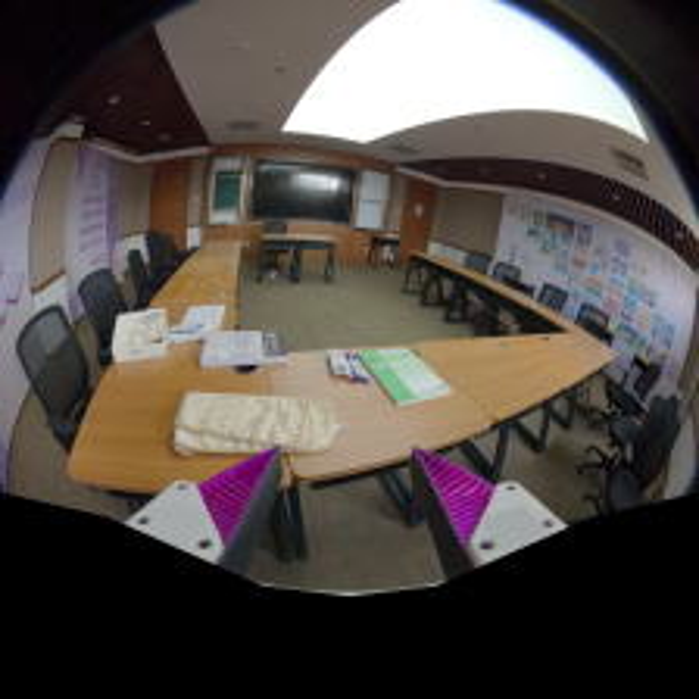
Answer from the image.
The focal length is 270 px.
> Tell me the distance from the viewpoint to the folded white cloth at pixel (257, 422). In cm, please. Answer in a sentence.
I'd say 57.8 cm.
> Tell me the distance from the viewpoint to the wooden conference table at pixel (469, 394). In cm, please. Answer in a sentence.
I'd say 83.6 cm.
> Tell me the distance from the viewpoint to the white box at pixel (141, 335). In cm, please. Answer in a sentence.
I'd say 74.0 cm.
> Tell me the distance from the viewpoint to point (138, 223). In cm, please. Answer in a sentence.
I'd say 391.4 cm.
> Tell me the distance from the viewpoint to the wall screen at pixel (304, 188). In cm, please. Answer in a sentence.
I'd say 518.3 cm.
